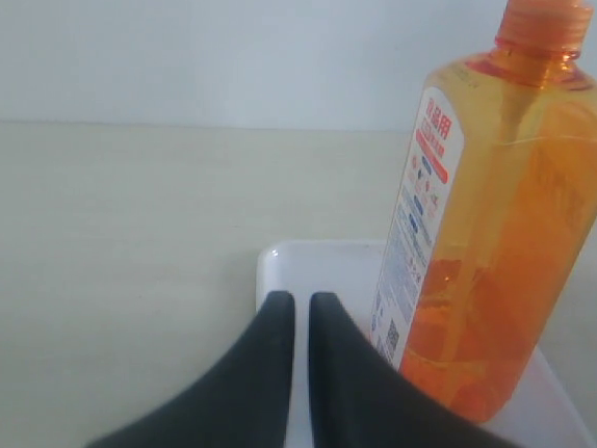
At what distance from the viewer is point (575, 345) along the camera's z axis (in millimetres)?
367

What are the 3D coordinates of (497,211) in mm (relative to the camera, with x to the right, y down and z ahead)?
(91, -6, 233)

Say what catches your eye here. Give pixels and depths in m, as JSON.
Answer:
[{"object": "bottle", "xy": [510, 244], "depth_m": 0.244}, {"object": "tray", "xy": [322, 265], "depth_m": 0.435}]

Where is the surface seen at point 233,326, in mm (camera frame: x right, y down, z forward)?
(-47, 74, 374)

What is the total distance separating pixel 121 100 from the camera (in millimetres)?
641

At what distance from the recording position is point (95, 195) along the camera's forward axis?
517mm

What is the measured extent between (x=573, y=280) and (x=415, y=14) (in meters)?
0.34

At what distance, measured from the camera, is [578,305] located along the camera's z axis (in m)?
0.41

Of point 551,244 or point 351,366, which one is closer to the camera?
point 351,366

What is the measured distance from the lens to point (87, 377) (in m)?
0.33

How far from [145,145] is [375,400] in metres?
0.59

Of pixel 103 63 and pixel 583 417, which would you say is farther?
pixel 103 63

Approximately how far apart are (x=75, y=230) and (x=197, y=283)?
0.449 feet

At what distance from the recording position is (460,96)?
23.3cm

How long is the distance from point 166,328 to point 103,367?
4.8 centimetres

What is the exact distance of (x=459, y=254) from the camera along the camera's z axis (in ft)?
0.82

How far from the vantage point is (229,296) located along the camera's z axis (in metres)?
0.40
